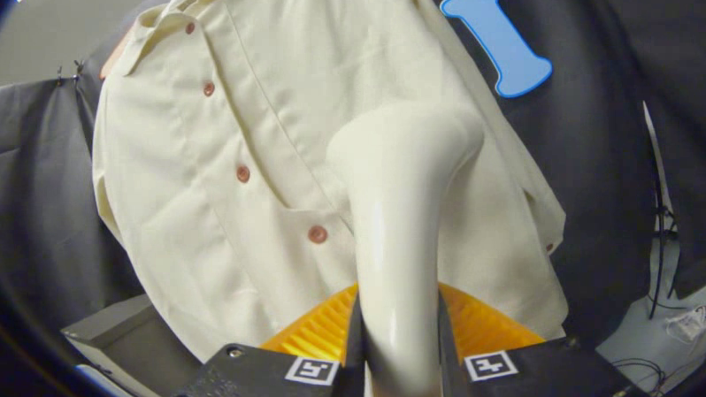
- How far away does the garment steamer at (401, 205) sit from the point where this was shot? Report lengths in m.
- 0.126 m
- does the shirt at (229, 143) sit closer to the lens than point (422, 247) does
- no
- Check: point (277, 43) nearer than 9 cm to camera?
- no
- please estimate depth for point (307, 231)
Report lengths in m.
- 0.218 m
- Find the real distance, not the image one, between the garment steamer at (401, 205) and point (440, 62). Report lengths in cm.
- 15.1 cm
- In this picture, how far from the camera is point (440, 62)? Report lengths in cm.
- 19.6 cm
